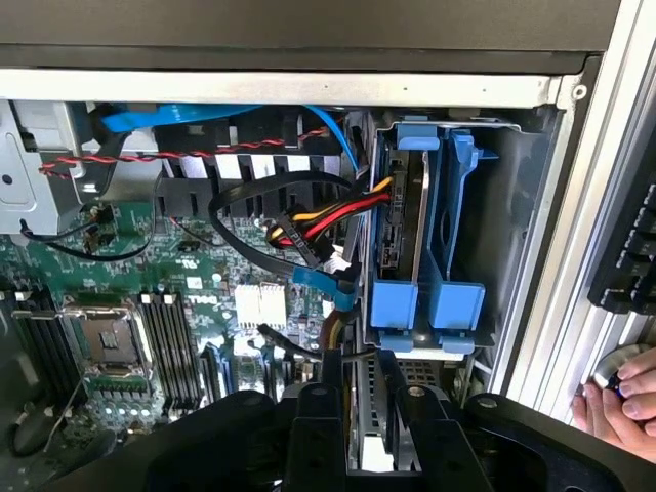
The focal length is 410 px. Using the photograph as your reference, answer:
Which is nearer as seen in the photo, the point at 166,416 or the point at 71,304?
the point at 71,304

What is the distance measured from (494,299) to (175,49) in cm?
18.3

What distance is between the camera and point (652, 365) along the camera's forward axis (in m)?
0.381

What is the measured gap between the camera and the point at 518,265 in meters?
0.185

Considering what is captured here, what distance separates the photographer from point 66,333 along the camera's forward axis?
39.2cm

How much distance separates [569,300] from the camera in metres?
0.379

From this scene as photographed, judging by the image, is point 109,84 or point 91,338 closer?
point 109,84

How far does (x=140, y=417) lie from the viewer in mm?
440

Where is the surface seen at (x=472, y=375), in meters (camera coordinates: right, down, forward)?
(0.084, 0.073, 0.234)

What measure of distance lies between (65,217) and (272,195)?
0.134 m

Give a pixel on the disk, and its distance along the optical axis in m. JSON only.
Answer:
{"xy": [407, 220], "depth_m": 0.185}

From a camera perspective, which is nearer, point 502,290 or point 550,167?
point 550,167

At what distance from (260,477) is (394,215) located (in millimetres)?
110

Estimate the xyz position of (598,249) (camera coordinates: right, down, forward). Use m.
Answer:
(0.238, -0.001, 0.351)

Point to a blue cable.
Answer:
(334, 291)

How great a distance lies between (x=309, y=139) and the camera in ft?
0.716

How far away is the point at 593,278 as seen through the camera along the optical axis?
1.190 feet

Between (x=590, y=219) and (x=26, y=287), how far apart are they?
506 mm

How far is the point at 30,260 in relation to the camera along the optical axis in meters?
0.357
